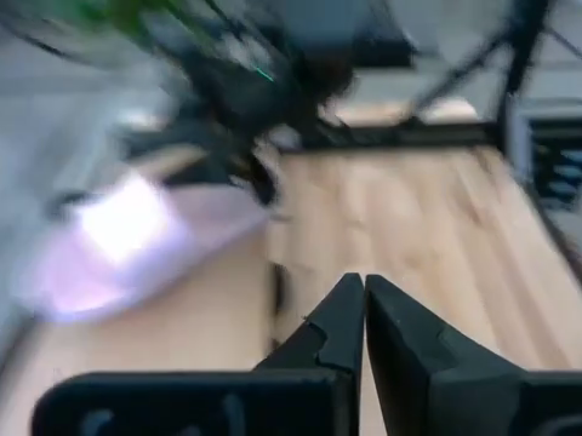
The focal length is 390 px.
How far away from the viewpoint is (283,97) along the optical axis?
1.032 ft

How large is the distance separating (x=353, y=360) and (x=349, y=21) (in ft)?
0.816

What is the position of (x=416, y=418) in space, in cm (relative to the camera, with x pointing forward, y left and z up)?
(6.2, -2.0, -3.3)

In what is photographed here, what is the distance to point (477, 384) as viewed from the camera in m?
0.042

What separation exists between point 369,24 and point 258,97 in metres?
0.103

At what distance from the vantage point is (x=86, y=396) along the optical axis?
0.121 ft

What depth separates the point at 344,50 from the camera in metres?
0.271

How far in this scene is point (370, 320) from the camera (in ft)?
0.292

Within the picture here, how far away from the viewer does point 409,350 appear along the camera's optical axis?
2.51 inches

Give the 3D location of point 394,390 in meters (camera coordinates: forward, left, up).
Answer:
(0.073, -0.020, -0.033)

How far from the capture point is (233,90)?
12.63 inches

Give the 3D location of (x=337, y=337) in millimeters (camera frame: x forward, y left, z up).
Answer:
(68, -8, -21)

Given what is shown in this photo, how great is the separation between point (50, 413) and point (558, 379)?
0.046 metres

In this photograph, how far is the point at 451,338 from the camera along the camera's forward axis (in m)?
0.065

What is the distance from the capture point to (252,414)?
0.118ft
